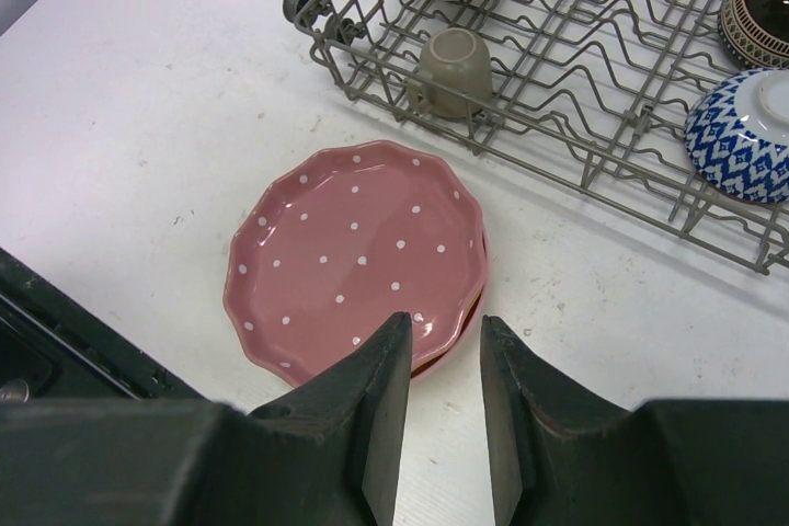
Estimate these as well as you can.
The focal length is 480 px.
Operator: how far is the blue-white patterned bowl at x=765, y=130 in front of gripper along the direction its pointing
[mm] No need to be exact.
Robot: 217 mm.
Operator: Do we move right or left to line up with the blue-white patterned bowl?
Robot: Right.
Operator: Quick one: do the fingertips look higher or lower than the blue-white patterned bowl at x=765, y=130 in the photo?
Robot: Lower.
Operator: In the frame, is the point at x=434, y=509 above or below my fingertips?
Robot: Below.
